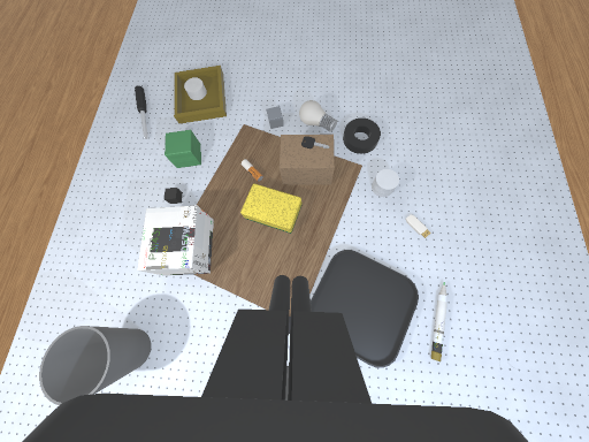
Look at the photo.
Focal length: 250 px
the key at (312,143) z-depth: 43 centimeters
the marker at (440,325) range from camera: 38 centimeters
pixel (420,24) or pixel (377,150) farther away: Pixel (420,24)
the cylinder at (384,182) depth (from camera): 44 centimeters
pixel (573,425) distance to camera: 35 centimeters
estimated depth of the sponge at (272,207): 44 centimeters
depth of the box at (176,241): 38 centimeters
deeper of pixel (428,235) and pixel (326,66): Pixel (326,66)
